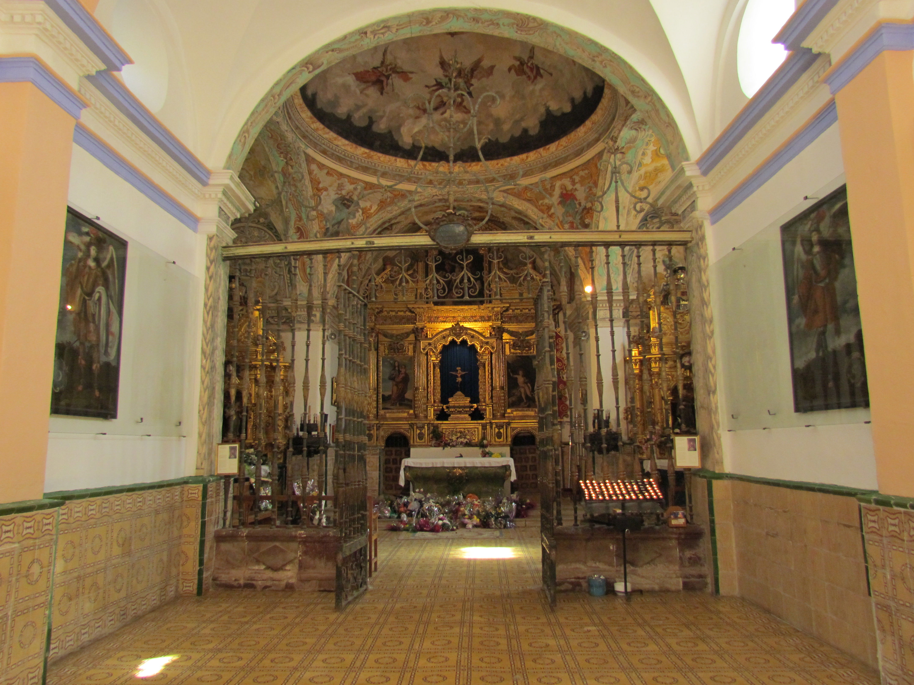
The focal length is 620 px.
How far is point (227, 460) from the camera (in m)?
6.410
